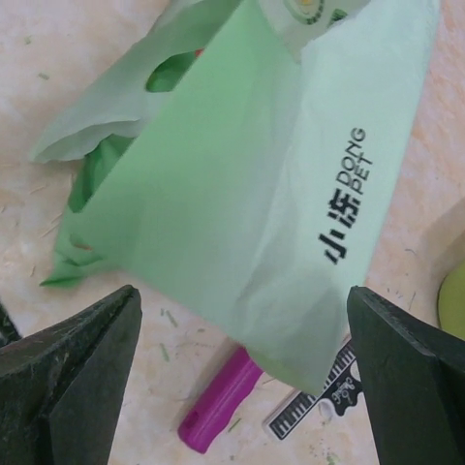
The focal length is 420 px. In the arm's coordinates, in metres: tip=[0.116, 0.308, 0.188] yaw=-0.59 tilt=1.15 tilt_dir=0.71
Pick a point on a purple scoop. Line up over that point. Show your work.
Purple scoop: pixel (207, 418)
Where the gripper would land: (246, 293)
Error right in the image ≈ 0.063 m (as if seen from straight overhead; perspective puts the point's pixel left of the landing spot)
Error up in the image ≈ -0.078 m
Image right, in the arm's axes = (cos(yaw), sin(yaw)) = (cos(-0.59), sin(-0.59)) = (0.831, -0.556)
Image up, in the arm's axes = (-sin(yaw), cos(yaw)) = (0.556, 0.831)
Move = error right × image right + error up × image up = 0.063 × (0.831, -0.556) + (-0.078) × (0.556, 0.831) = (0.009, -0.100) m
Goal = tip + move = (0.116, 0.308) + (0.009, -0.100) = (0.125, 0.208) m
Distance to move = √(0.009² + (-0.100)²) = 0.100 m
Lined up already (within 0.02 m)? 0.100 ≥ 0.02, so no
